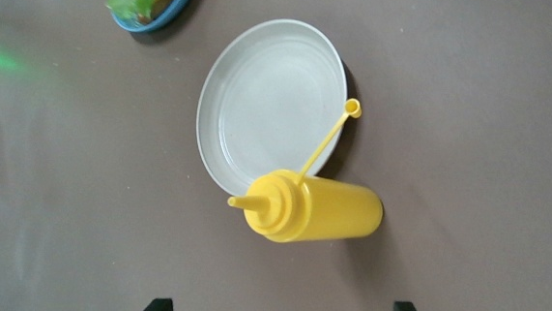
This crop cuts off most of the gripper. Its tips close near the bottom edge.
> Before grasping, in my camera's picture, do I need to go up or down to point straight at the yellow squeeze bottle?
up
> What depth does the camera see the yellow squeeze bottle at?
8.8 inches
